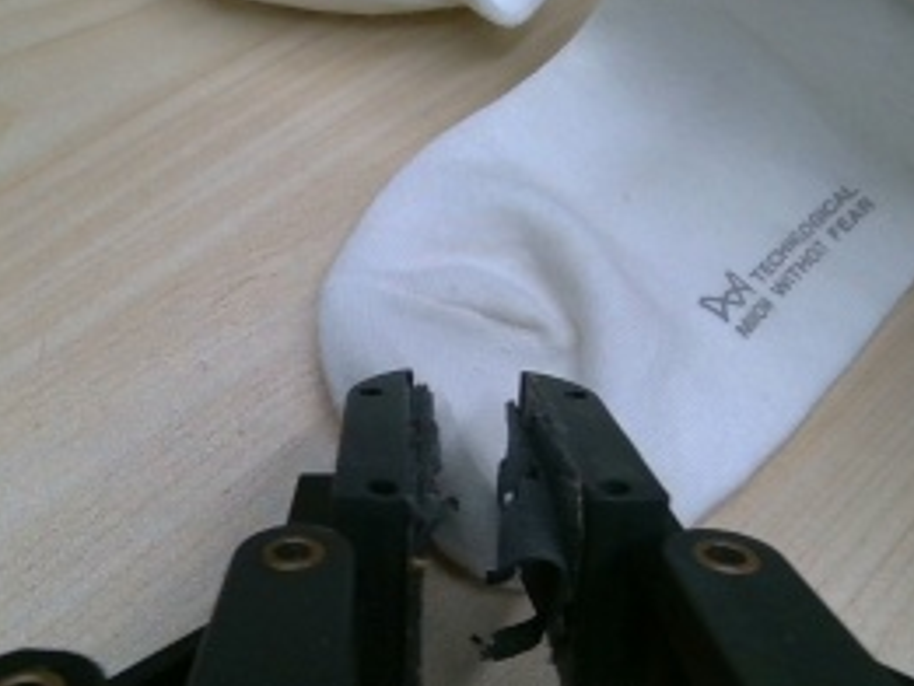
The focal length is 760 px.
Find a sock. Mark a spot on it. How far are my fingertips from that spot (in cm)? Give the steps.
Where the fingertips would meet: at (467, 453), depth: about 11.4 cm
Sock: at (663, 232), depth: about 12.9 cm
Ahead = object depth - fingertip depth = 12.9 - 11.4 = 1.5 cm
Right of the fingertips: about 3.5 cm
Down from the fingertips: about -3.6 cm
Total distance = sqrt(ahead^2 + right^2 + down^2) = sqrt(1.5^2 + 3.5^2 + (-3.6)^2) = 5.2 cm
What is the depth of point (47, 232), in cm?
13.0
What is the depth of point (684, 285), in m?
0.12
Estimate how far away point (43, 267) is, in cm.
12.7
